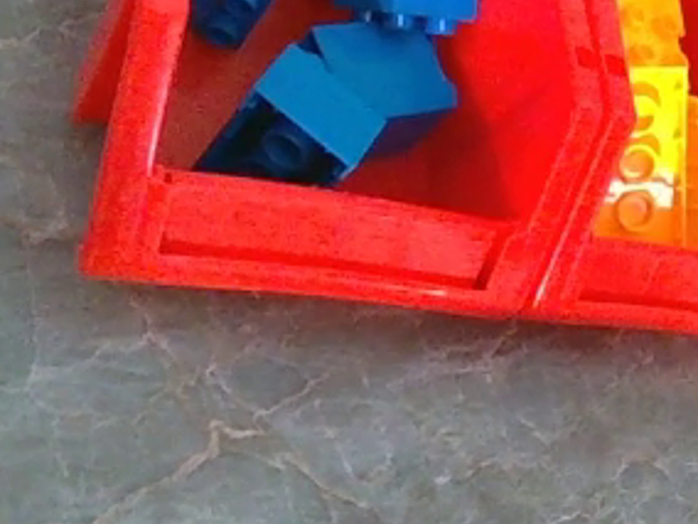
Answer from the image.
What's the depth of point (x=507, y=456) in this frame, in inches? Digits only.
11.5
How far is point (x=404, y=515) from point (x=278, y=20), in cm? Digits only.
15.7
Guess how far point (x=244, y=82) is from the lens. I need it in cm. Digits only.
29.8
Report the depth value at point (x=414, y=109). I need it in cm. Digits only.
28.0
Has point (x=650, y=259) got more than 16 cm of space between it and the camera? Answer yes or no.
yes
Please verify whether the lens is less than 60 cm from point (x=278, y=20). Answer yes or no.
yes
